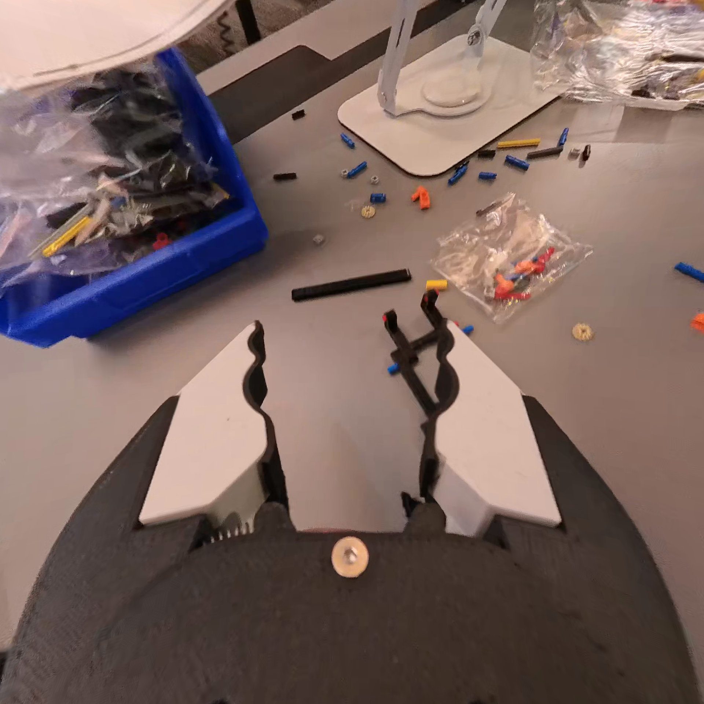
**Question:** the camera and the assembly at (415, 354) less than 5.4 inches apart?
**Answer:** no

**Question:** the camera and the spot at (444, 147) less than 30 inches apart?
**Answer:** yes

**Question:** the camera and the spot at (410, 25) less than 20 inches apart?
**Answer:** yes

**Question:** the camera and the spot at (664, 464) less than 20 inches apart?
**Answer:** yes

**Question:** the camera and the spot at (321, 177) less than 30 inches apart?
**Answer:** yes

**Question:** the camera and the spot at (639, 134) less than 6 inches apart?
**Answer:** no

